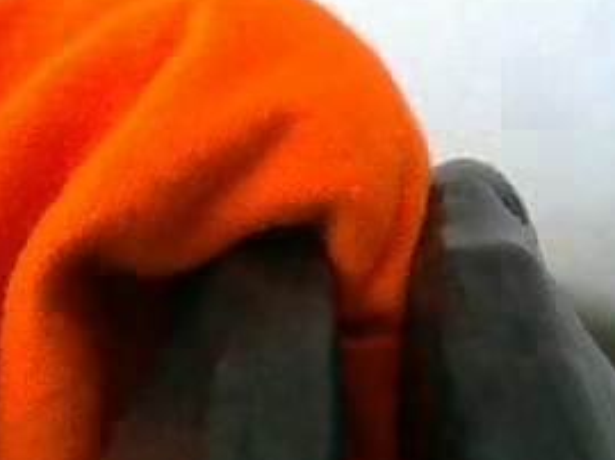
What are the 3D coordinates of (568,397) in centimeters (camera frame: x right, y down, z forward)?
(1.7, 1.1, 6.2)

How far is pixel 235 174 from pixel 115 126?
1.1 centimetres

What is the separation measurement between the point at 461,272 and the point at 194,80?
0.03m

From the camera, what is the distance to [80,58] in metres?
0.07

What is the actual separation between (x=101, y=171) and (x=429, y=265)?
2.6cm

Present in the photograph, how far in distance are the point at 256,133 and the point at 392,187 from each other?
1.2cm

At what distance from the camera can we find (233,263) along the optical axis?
0.231ft

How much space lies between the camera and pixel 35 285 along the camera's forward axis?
6.7cm

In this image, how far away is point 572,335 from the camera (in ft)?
0.22

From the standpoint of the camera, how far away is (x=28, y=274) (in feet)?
0.22

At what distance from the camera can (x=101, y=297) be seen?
0.07 meters

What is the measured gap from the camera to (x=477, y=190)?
8.0 cm

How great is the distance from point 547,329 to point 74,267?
34mm

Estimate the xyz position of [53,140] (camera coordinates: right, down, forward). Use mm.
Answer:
(-20, -7, 72)

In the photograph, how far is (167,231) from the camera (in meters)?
0.07

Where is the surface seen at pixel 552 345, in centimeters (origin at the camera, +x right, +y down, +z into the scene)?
(1.7, 0.8, 6.5)

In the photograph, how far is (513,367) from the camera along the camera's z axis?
63 mm
